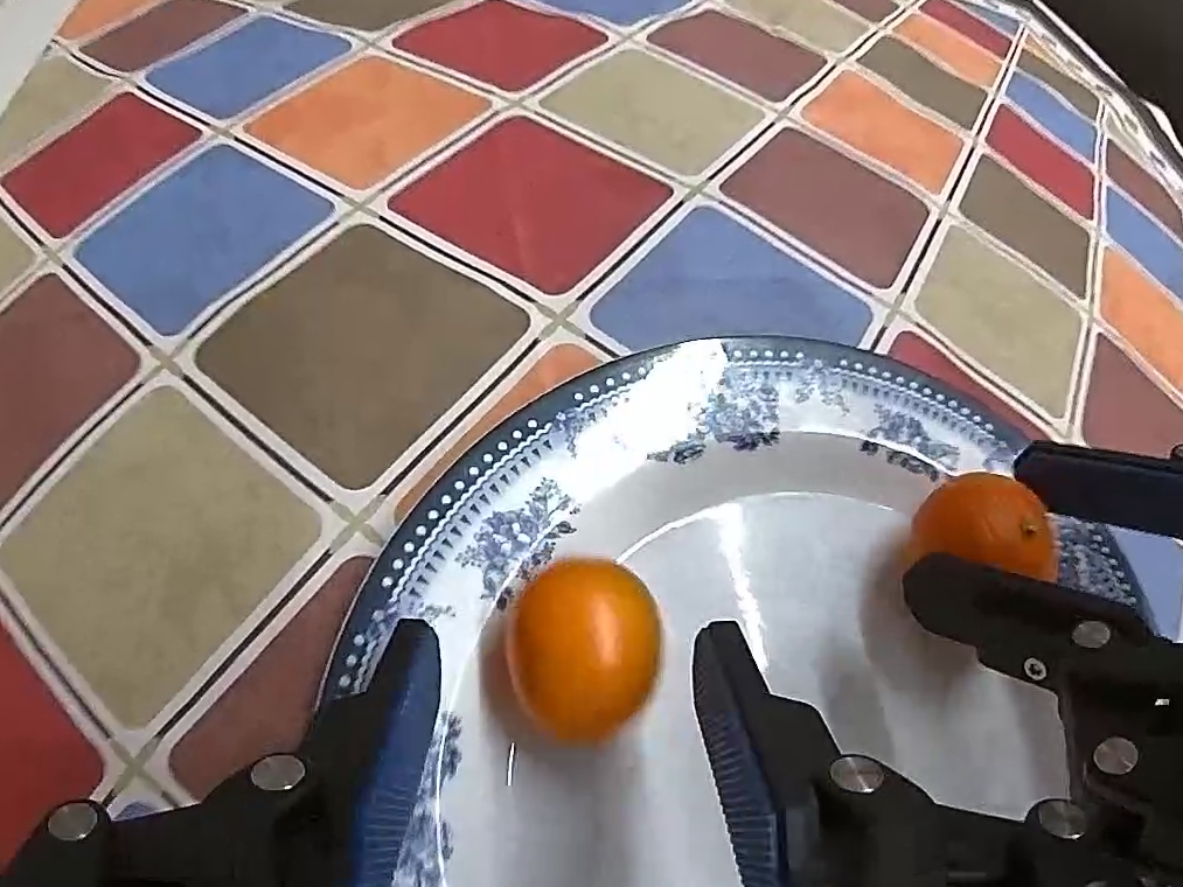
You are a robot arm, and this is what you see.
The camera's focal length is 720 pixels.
width across the small orange = 29 millimeters
camera range to the plate = 148 millimeters
viewer distance to the small orange = 122 millimeters
spatial distance the plate at column 457, row 507 to the small orange at column 584, row 649 = 43 millimeters
